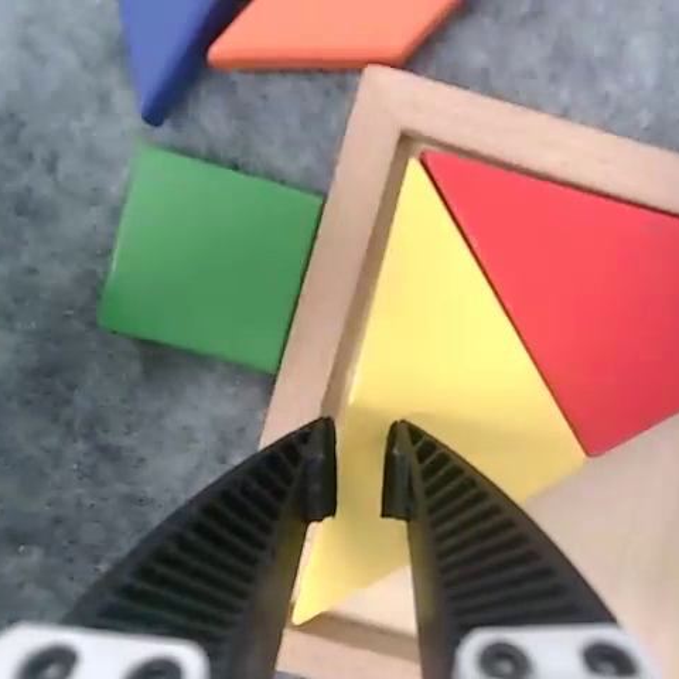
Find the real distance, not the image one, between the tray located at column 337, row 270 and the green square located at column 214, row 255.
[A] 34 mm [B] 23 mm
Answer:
B
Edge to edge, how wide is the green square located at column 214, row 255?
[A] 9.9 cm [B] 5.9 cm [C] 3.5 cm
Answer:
C
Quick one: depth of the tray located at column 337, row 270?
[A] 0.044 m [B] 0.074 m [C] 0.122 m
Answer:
C
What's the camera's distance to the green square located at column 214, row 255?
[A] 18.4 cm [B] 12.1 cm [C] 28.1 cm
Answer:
B
